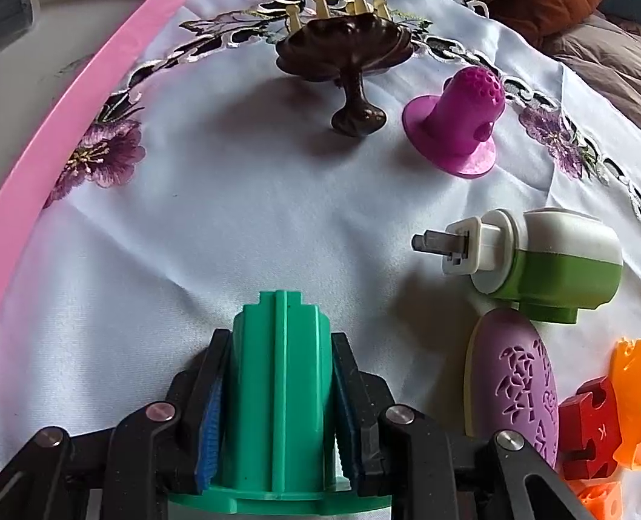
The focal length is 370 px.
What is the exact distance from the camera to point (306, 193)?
6.04 inches

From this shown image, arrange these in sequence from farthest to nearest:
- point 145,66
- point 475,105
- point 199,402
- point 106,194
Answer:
1. point 145,66
2. point 475,105
3. point 106,194
4. point 199,402

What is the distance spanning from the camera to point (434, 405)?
0.126 m

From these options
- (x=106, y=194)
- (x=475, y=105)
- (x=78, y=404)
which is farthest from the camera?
(x=475, y=105)

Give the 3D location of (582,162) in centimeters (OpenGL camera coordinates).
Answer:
(18.4, 6.4, -20.5)

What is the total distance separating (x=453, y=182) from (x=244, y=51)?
0.432ft

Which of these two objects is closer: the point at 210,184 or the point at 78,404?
the point at 78,404

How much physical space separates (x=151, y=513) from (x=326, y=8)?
178mm

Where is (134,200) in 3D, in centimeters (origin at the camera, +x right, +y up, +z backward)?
(-7.4, 2.4, -13.5)

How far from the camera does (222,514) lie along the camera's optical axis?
0.319 ft

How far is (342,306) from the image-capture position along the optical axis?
136mm

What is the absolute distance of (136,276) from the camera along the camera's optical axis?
124 millimetres

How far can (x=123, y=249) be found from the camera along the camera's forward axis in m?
0.126

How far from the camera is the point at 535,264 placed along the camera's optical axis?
11.3 centimetres

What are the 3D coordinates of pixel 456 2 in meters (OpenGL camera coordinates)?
(0.137, 0.238, -0.273)

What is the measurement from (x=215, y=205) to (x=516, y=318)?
0.124 m

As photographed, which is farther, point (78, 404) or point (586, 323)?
point (586, 323)

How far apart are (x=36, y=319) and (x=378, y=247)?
137mm

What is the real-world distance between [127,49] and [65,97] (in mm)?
60

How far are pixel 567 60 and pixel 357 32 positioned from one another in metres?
0.436

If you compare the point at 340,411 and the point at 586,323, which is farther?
the point at 586,323

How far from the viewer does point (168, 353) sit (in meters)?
0.116

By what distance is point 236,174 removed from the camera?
0.151m
